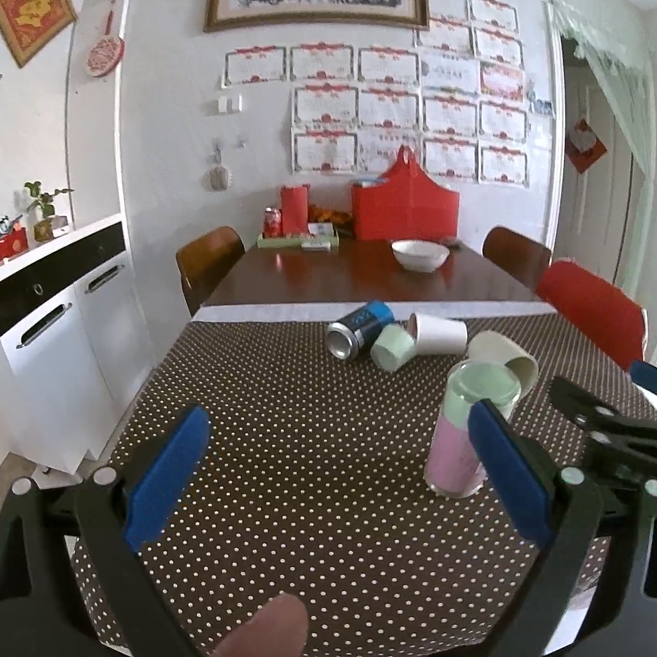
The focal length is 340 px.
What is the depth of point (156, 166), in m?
1.300
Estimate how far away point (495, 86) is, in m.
1.188
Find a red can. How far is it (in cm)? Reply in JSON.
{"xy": [271, 215], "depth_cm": 126.1}
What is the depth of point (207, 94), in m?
1.180
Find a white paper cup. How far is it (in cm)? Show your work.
Pixel: (438, 336)
Edge pixels: (437, 317), (437, 354)
Size in the image = 354 - 317 = 37 px
Real size ≈ 5.9 cm
Depth = focal length × real size / size in the image = 340 × 5.9 / 37 = 54.2 cm
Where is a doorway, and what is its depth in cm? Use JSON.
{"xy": [599, 198], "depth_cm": 177.8}
